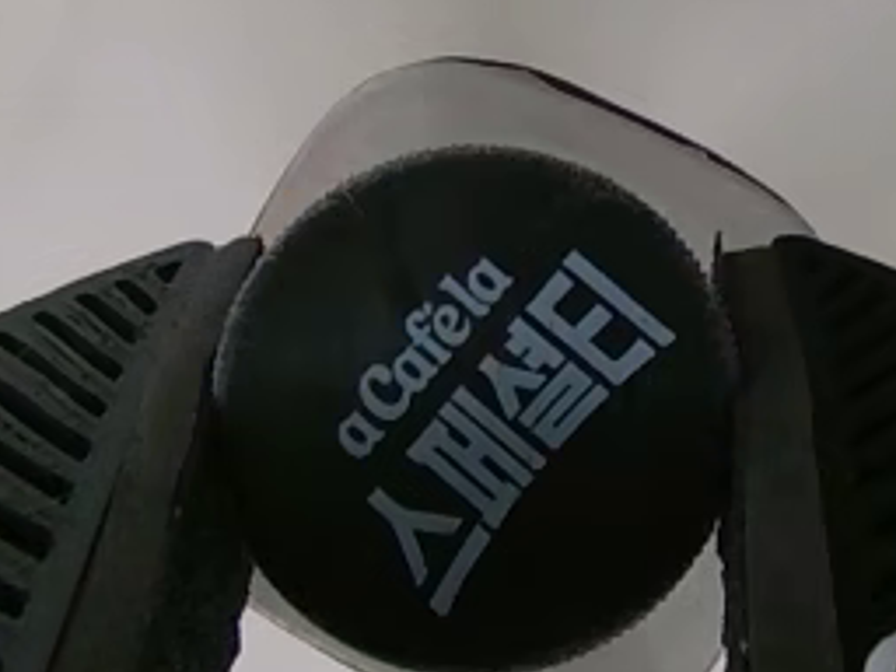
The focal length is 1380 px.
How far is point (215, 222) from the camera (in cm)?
33.0
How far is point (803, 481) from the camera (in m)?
0.09
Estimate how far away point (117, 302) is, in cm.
10.8
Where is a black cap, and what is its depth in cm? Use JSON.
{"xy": [477, 355], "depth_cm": 9.5}
